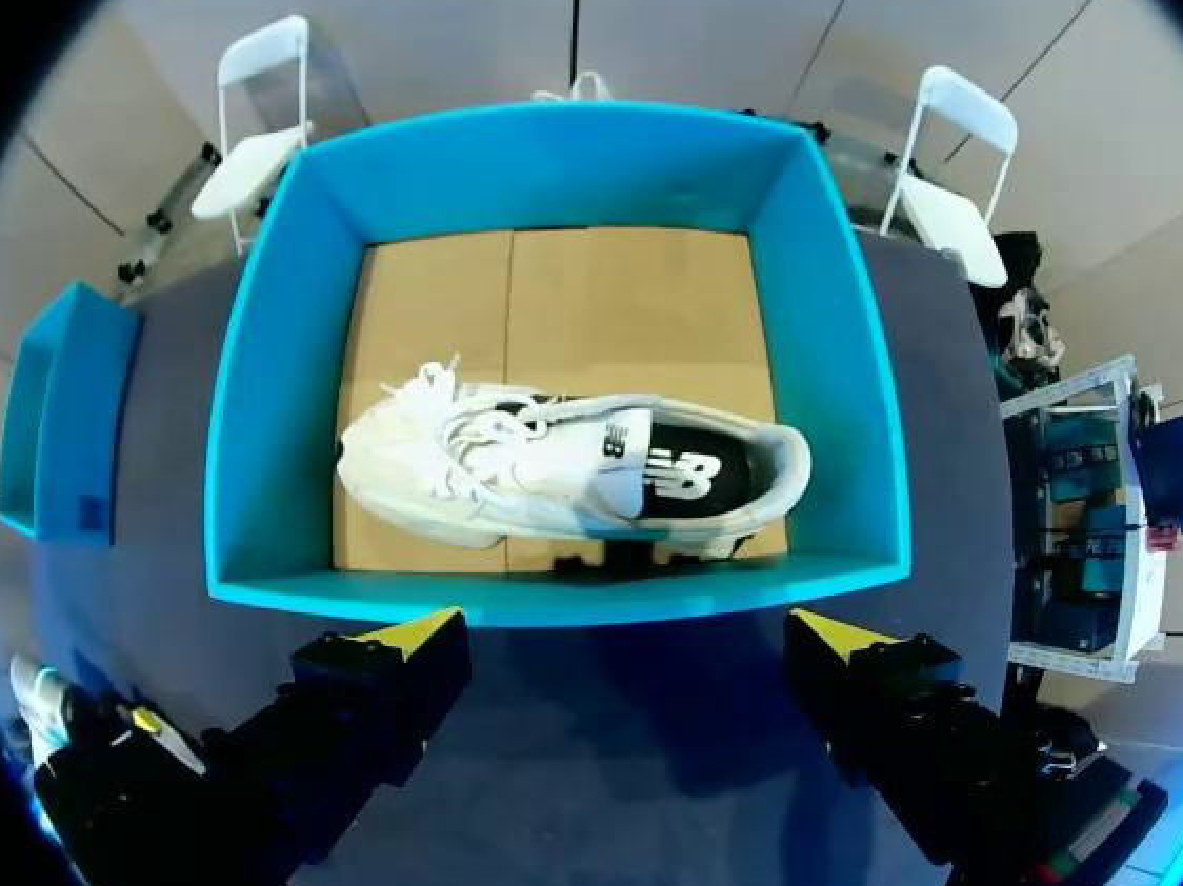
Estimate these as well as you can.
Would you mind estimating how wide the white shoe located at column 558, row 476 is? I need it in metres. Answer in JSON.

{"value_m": 0.074}

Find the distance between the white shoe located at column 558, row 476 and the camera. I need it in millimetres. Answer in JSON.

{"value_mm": 215}

